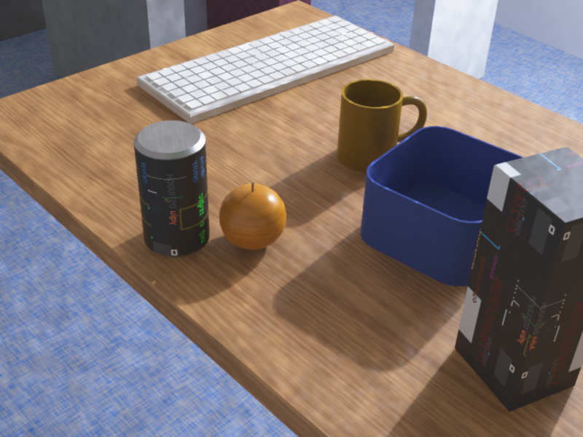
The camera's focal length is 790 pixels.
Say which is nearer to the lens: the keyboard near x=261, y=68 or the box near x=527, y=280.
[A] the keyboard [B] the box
[B] the box
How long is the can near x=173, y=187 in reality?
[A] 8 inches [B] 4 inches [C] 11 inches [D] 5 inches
[D] 5 inches
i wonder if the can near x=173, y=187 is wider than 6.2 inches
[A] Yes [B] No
[B] No
